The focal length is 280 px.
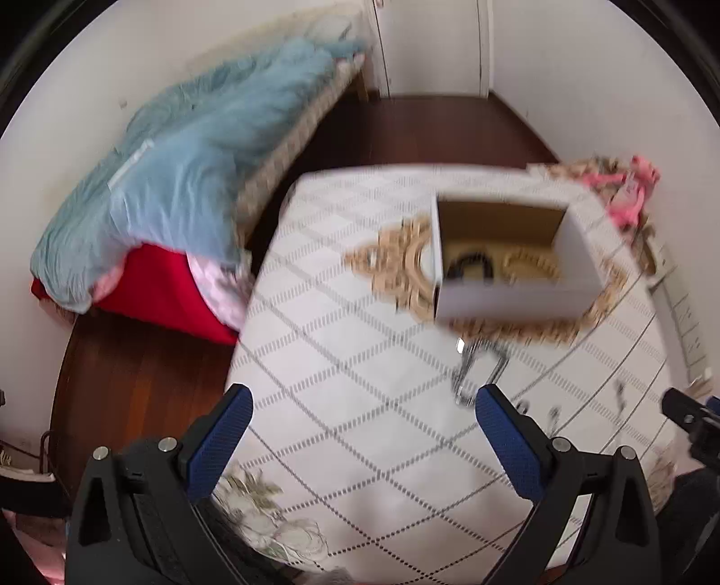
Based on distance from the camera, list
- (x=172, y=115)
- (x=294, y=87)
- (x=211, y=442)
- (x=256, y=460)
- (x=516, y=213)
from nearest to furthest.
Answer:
(x=211, y=442), (x=256, y=460), (x=516, y=213), (x=294, y=87), (x=172, y=115)

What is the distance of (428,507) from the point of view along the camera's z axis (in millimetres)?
186

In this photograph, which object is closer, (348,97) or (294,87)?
(294,87)

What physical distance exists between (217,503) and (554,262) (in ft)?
1.577

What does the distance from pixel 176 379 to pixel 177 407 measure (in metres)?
0.103

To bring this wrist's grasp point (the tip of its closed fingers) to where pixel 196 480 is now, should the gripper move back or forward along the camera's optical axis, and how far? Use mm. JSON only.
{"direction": "back", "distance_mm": 74}

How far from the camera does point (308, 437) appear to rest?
23.4cm

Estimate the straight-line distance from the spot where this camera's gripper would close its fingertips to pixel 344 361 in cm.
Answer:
14.2

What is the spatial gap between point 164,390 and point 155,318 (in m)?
0.315

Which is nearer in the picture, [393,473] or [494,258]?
[393,473]

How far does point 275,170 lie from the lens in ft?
1.803

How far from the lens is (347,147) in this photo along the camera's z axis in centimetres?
134.3

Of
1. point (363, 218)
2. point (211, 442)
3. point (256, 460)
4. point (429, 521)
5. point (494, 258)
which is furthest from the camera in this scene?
point (363, 218)

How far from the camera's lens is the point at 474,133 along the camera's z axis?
1.297 metres

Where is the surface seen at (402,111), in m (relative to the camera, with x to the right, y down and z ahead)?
(0.281, -1.366, 1.580)

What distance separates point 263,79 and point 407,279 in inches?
34.51

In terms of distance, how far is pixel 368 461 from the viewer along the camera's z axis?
216mm

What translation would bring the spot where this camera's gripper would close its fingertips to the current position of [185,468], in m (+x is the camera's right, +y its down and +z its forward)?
(-0.049, 0.011, -0.075)

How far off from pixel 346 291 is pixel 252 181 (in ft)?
1.195

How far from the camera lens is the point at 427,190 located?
1.272 feet

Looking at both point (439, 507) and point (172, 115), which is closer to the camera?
point (439, 507)

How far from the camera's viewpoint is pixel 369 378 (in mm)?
257

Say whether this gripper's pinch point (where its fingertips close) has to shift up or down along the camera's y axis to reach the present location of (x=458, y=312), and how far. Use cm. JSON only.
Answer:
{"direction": "up", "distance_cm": 2.8}

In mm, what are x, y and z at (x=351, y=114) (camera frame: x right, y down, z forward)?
(-86, -1379, 1647)

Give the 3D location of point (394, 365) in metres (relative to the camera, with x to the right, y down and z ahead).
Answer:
(0.030, 0.058, 0.260)

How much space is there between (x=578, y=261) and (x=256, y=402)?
1.256 feet

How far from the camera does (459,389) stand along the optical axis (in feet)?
0.778
